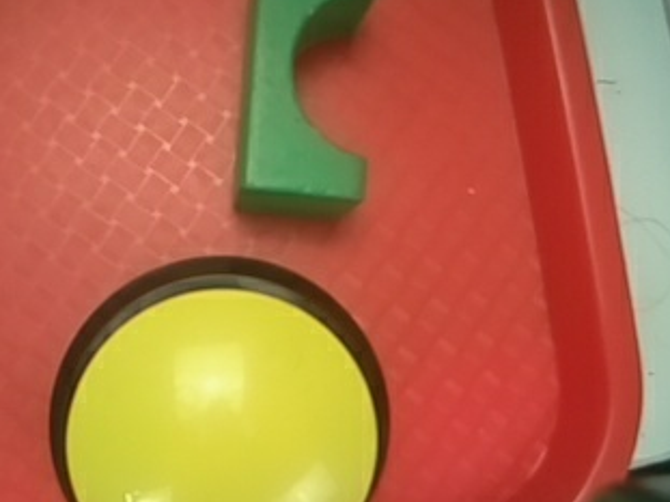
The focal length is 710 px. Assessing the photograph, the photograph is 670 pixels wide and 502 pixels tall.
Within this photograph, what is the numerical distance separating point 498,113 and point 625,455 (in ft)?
0.341

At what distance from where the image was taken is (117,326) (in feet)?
0.496

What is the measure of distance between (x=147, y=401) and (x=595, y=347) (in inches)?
4.87

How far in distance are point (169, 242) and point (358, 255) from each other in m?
0.052

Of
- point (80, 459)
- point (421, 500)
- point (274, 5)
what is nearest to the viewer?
point (80, 459)

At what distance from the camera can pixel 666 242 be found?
0.719 ft

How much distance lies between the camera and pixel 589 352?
0.653 feet

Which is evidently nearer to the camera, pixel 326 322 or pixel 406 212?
pixel 326 322

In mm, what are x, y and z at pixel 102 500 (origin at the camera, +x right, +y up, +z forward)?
(-49, -52, 143)

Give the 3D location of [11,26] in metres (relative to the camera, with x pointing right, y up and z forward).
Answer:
(-0.086, 0.060, 0.191)

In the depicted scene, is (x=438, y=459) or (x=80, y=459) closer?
(x=80, y=459)

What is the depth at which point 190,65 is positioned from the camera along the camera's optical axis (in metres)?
0.198

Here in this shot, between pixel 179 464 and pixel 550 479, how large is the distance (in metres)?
0.112

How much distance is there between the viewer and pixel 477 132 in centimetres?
21.1

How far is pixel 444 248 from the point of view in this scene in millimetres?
205

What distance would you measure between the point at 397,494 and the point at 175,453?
0.077 m

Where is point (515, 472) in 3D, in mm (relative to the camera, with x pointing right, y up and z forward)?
(53, -64, 202)

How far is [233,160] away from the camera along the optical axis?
197mm

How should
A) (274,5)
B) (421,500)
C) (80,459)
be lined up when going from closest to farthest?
(80,459)
(274,5)
(421,500)

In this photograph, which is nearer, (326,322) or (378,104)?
(326,322)

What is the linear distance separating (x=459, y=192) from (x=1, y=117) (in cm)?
12.7

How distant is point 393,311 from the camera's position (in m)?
0.200

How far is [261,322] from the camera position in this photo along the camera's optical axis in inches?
5.93
